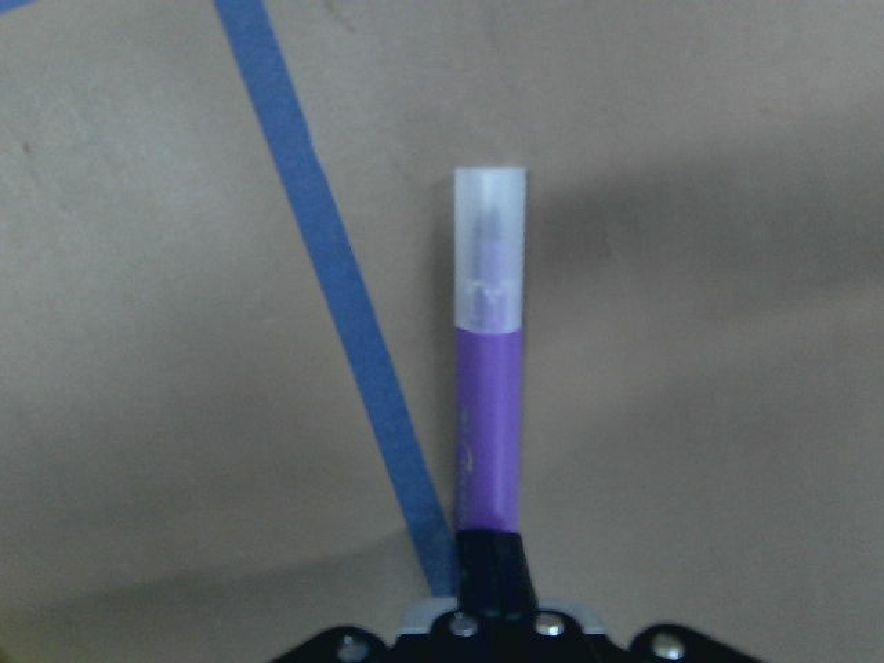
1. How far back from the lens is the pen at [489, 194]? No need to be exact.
Estimated at 14 cm.
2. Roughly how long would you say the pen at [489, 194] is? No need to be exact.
Roughly 9 cm.
